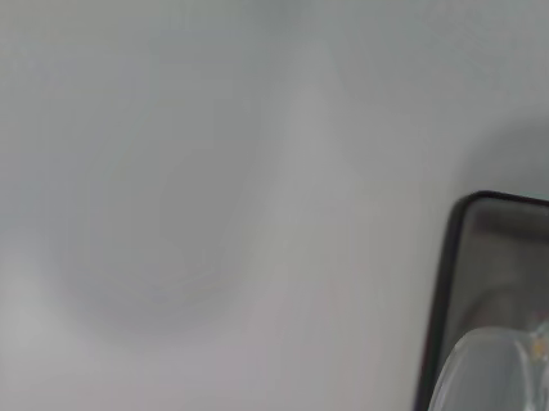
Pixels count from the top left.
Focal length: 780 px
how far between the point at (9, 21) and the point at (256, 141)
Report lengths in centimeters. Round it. 9 centimetres
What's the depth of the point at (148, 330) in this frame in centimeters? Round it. 27 centimetres
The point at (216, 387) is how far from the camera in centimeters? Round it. 27 centimetres
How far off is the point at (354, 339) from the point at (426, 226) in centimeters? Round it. 5 centimetres
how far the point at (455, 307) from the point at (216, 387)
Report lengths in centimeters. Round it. 9 centimetres
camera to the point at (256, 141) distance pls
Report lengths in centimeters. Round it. 28 centimetres
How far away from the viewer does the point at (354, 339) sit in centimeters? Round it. 27 centimetres
